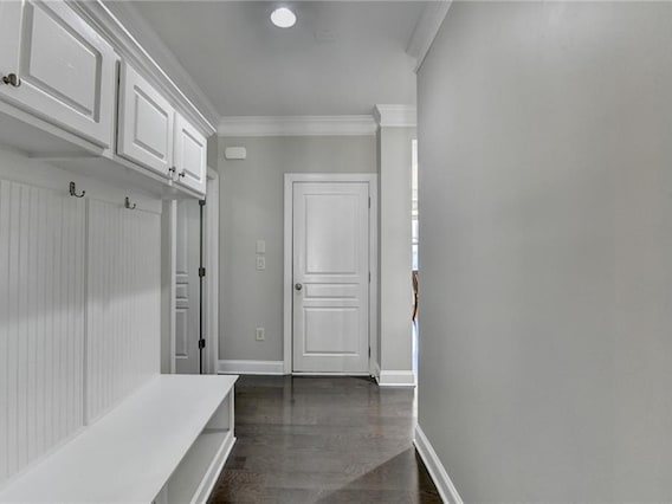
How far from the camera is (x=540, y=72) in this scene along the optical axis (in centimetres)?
106

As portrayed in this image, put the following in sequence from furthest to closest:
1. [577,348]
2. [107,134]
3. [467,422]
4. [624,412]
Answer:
1. [467,422]
2. [107,134]
3. [577,348]
4. [624,412]

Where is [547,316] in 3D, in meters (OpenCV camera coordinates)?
(0.58, 0.18, 1.03)

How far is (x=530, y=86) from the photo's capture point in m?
1.12

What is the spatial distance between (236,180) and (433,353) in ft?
8.47

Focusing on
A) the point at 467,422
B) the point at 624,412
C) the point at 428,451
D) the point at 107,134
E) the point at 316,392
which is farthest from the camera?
the point at 316,392

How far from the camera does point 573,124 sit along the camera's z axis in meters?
0.92

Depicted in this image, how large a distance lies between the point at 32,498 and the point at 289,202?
2.87 meters

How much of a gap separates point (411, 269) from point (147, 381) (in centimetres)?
228

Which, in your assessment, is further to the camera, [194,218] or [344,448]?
[194,218]

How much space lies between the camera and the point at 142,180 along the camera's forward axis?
68.2 inches

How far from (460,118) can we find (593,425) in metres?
1.29

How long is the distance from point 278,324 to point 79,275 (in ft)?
7.56

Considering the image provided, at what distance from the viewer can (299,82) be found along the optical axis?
2.90 metres

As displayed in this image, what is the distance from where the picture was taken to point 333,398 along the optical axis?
10.3 ft

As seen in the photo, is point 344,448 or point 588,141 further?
point 344,448

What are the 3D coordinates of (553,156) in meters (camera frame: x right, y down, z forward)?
(0.57, -0.25, 1.00)

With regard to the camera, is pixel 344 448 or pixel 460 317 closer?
pixel 460 317

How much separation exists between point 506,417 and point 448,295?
677 millimetres

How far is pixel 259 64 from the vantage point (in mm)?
2620

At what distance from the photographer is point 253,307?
3.74m

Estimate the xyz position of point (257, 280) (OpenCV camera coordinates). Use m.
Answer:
(-0.78, 0.29, 3.73)

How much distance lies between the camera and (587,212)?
0.86m
